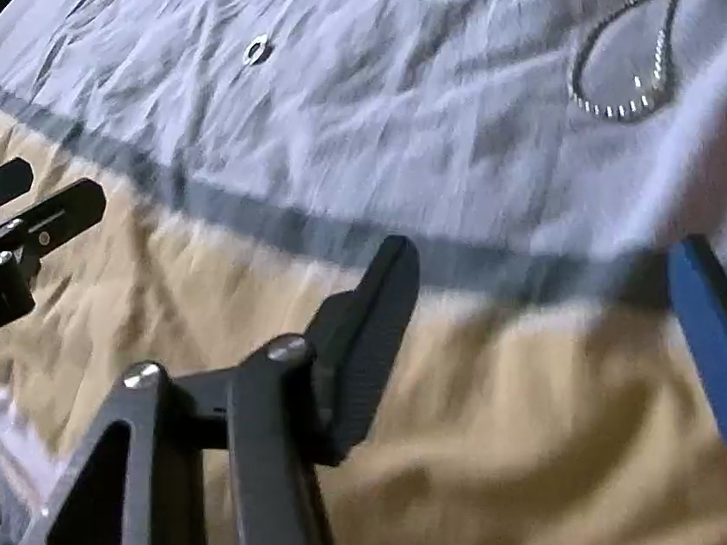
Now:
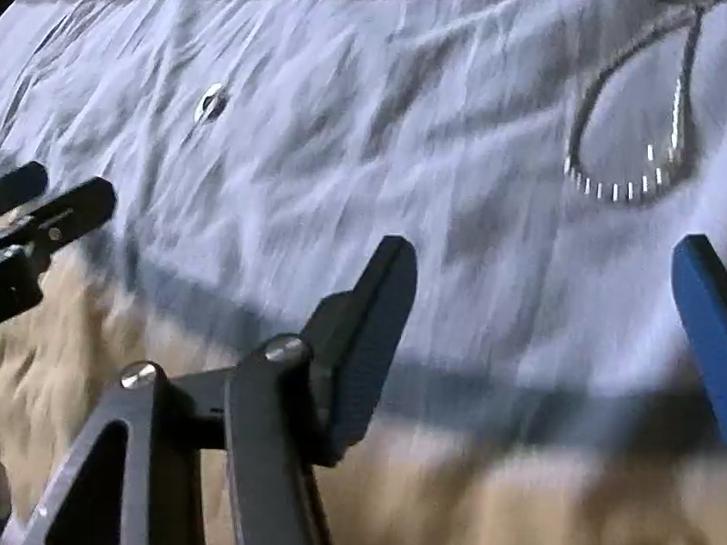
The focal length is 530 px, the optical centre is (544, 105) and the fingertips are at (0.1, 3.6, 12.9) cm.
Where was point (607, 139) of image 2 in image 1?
[602, 73]
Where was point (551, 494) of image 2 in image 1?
[560, 335]
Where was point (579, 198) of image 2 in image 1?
[581, 114]
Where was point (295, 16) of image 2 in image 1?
out of view
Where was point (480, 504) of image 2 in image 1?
[499, 350]
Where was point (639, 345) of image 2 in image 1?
[630, 220]
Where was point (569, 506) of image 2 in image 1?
[575, 343]
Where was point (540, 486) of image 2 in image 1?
[550, 329]
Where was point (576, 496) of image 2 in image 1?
[580, 335]
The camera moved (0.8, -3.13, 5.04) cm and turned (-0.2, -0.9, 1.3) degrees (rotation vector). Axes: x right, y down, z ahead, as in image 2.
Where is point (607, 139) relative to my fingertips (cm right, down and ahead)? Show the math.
In image 1: (602, 73)
Lens distortion: small
Without the rotation = (602, 73) rotated by (0.2, 0.9, -1.3) degrees = (610, 70)
Parallax in y = 70 - 139 = -69 px
Pixels from centre = 70 - 105 = -35 px
Depth = (focal length · move down - pixels from centre · move ahead) / parallax = (530 · (-3.13) - (-35) · 5.04) / (-69) = (-1658.9 - (-176.4)) / (-69) = -1482.5 / (-69) = 21.5 cm
Right of the camera = (x - centre x) · depth / focal length = (607 - 544) · 21.5 / 530 = 2.6 cm
Down from the camera = (y - centre y) · depth / focal length = (139 - 105) · 21.5 / 530 = 1.4 cm
Offset = (right, down, depth) - fingertips = (2.6, 1.4, 21.5) - (0.1, 3.6, 12.9) = (2.5, -2.2, 8.6) cm
Between the fingers? no
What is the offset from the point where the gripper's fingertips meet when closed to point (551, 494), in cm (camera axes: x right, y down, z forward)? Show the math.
In image 1: (560, 335)
Lens distortion: too large to triangulate
Depth by eye ≈ 12.3 cm
Right of the camera ≈ 0.2 cm
Down from the camera ≈ 11.3 cm
Offset = (right, down, depth) - fingertips = (0.2, 11.3, 12.3) - (0.1, 3.6, 12.9) = (0.1, 7.7, -0.6) cm
Between the fingers? no
